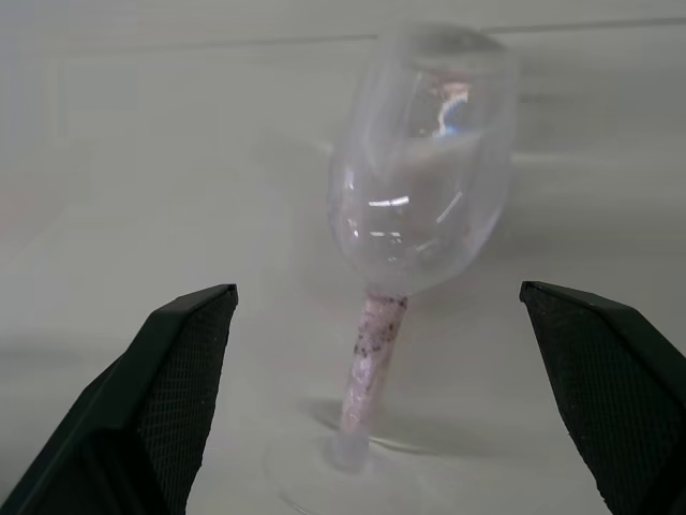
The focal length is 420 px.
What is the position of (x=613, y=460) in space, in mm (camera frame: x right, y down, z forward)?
(46, 34, 70)

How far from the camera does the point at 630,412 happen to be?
0.220 feet

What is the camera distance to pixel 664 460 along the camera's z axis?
61 millimetres

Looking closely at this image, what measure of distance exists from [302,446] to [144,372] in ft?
0.567

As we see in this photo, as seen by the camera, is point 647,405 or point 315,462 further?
point 315,462

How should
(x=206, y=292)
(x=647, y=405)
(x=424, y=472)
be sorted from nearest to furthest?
(x=647, y=405) → (x=206, y=292) → (x=424, y=472)

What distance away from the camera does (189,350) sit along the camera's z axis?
7.3 centimetres

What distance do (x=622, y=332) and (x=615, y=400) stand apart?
0.46 inches

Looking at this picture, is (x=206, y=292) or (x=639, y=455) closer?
(x=639, y=455)

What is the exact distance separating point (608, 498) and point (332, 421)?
0.153 m

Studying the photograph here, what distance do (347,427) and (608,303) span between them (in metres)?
0.156

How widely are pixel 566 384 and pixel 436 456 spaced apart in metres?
0.126

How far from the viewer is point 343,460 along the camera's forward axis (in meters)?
0.212

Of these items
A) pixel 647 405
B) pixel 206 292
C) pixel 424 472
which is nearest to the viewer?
pixel 647 405

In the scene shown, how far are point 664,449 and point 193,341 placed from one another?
0.248ft

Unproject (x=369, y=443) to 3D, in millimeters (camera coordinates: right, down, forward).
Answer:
(15, 91, 207)

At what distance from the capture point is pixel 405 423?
19.7 cm

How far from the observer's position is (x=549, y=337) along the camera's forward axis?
9.2 cm

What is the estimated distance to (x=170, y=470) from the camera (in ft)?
0.214

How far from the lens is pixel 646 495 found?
0.209ft

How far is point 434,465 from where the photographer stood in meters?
0.195

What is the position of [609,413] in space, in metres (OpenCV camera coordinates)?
(0.047, 0.027, 0.072)

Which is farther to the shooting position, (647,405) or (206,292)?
(206,292)
